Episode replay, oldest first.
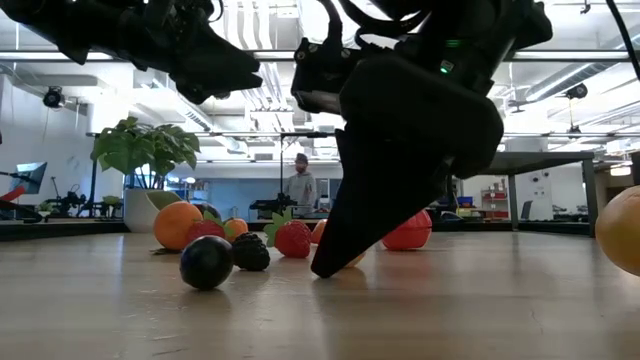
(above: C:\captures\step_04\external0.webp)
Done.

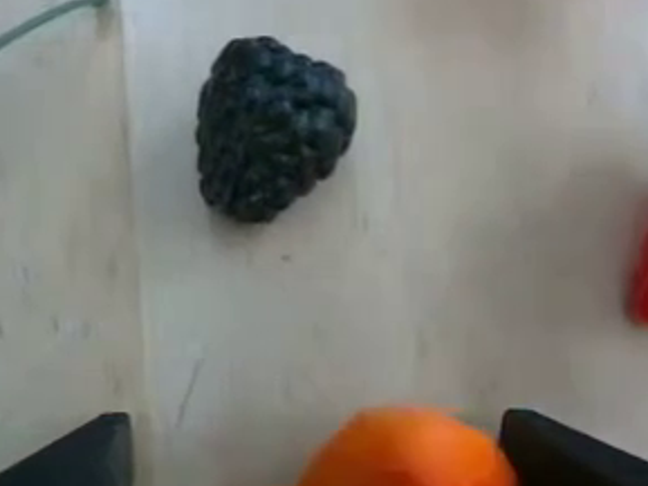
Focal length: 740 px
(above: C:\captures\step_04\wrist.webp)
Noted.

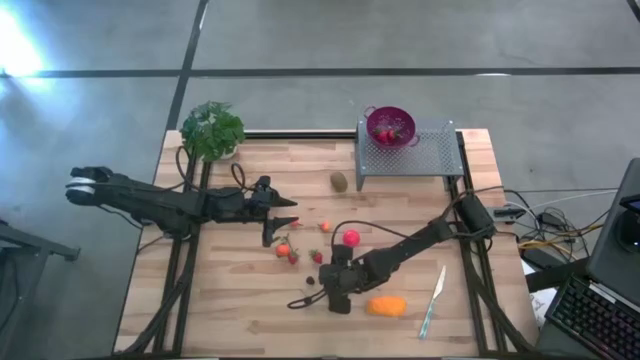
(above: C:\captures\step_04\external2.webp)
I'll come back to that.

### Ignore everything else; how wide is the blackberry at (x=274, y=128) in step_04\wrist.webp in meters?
The blackberry at (x=274, y=128) in step_04\wrist.webp is approximately 0.022 meters in width.

